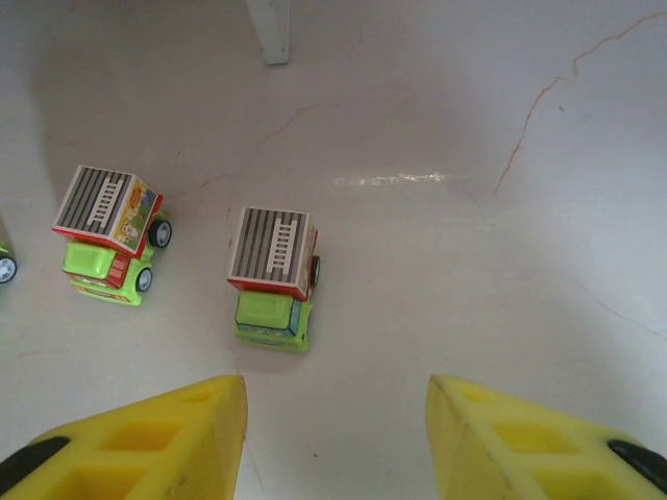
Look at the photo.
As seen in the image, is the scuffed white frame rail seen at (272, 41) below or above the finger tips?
Above.
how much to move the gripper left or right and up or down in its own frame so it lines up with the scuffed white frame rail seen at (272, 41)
3.2 centimeters to the left; 7.4 centimeters up.
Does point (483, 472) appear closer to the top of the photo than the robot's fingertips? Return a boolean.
False.
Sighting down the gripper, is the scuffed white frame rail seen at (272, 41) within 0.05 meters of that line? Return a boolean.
False
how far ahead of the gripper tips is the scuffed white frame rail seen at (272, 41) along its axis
15.7 centimeters.
